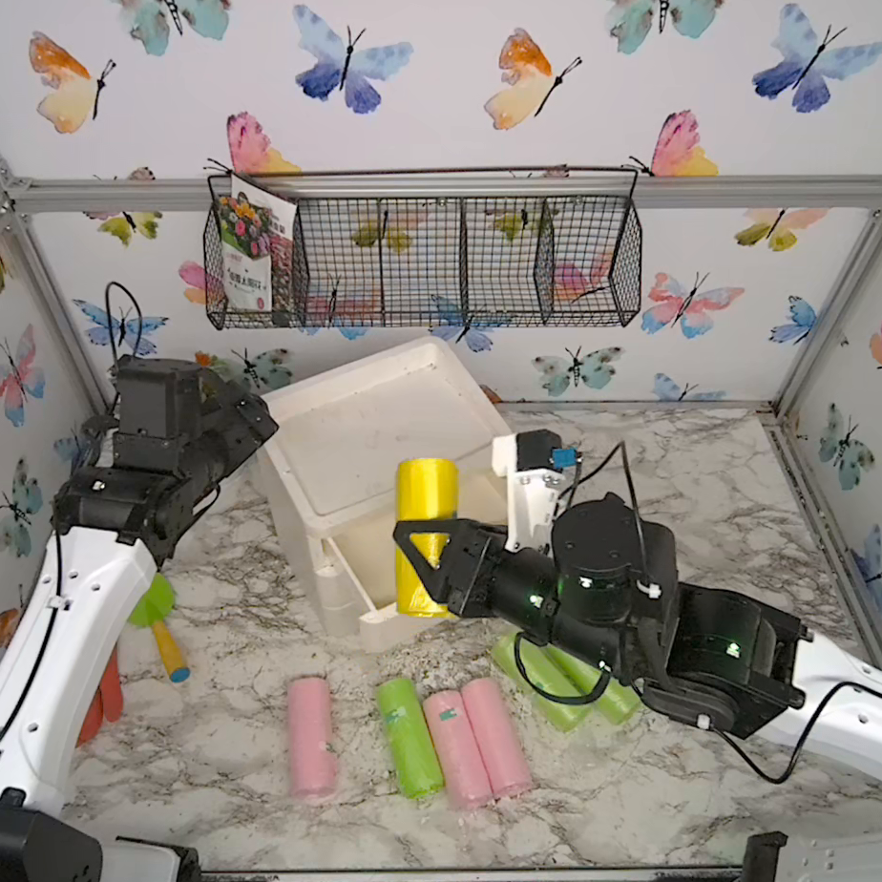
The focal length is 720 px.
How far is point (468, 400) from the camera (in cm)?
89.8
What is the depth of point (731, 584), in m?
1.017
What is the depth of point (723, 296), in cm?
110.8
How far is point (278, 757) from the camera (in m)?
0.864
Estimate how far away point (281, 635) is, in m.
0.966
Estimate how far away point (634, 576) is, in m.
0.410
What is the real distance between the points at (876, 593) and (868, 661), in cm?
13.1
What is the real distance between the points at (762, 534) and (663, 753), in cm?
39.0
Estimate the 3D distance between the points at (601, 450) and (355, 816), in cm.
67.6
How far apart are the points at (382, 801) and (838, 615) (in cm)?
66.4
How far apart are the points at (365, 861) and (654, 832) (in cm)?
32.8
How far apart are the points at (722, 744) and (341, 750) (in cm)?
46.3
